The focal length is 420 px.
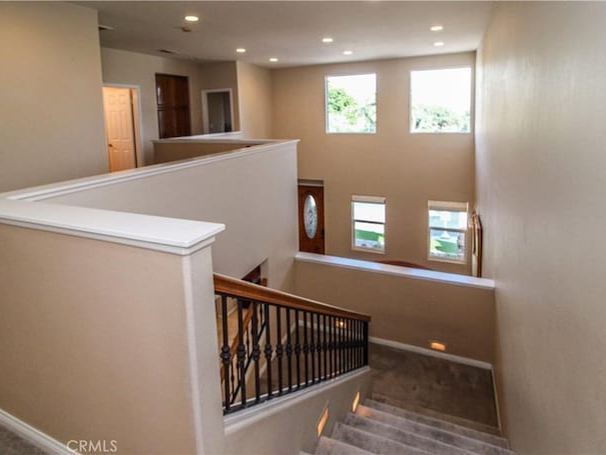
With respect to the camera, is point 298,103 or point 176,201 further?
point 298,103

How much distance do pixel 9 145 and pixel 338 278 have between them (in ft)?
13.8

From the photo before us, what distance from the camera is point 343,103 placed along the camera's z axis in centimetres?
917

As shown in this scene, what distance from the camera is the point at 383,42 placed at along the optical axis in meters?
6.73

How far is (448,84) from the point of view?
821 centimetres

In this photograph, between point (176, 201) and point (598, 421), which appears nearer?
point (598, 421)

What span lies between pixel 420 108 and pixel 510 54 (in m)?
5.32

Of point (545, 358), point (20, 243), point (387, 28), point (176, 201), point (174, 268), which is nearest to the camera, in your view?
point (174, 268)

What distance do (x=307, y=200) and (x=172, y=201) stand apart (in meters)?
6.55

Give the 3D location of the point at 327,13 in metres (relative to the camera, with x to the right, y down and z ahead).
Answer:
(0.29, -2.48, 4.92)

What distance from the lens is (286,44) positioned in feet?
22.2

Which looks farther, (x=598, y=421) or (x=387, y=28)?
(x=387, y=28)

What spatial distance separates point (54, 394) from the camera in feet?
5.69

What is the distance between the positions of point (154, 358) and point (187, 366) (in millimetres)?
133

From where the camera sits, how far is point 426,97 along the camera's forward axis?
27.6 feet

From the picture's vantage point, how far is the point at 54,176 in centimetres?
441

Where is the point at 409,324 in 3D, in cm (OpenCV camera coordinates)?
(149, 135, 589)

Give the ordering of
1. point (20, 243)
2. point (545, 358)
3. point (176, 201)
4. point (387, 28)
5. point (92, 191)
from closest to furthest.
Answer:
1. point (20, 243)
2. point (545, 358)
3. point (92, 191)
4. point (176, 201)
5. point (387, 28)

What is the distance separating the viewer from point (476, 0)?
14.8 ft

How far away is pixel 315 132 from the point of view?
31.3ft

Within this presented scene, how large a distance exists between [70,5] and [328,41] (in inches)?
141

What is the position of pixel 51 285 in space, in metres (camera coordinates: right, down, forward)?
(-0.94, 0.22, 1.59)

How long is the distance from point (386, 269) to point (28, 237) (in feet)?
16.0
